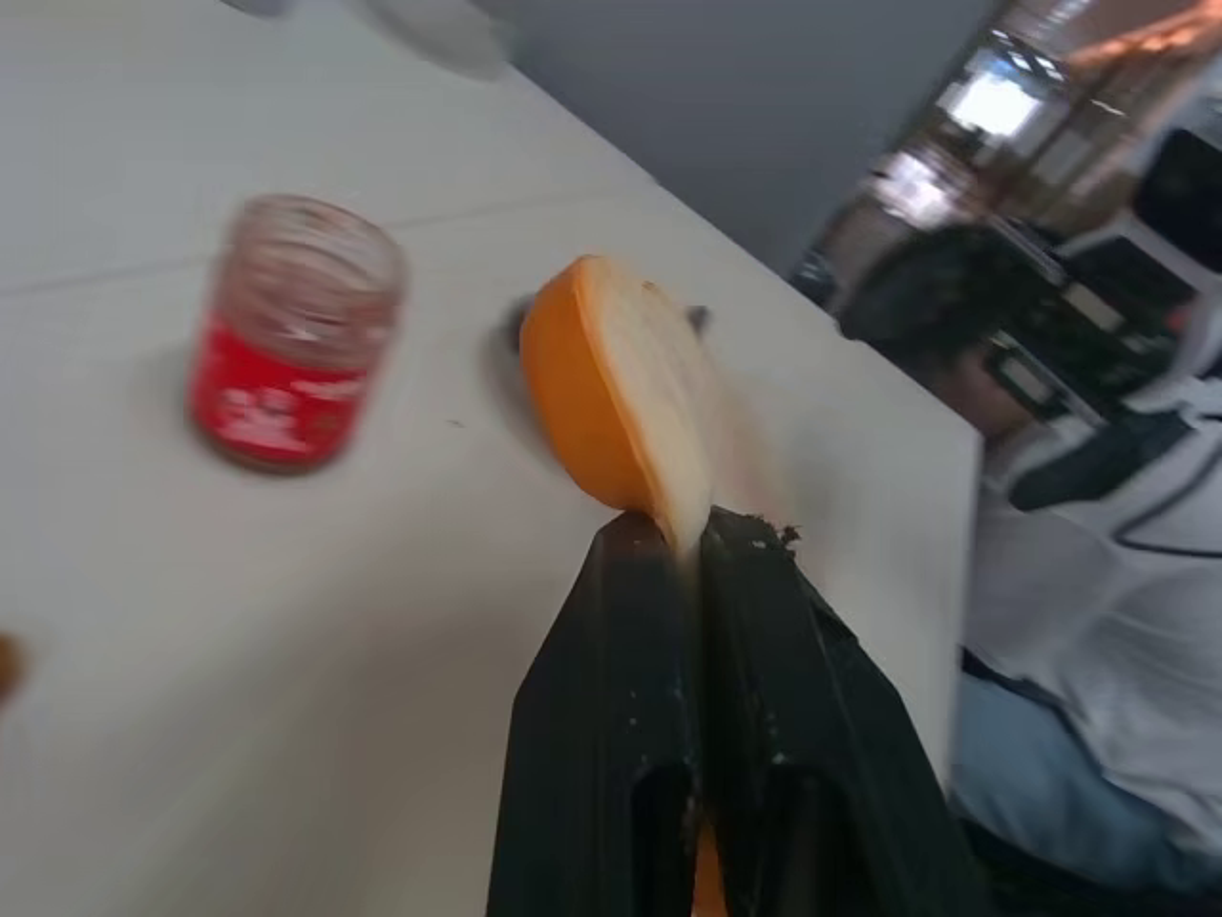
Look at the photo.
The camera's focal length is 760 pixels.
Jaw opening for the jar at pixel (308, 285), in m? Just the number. 0.056
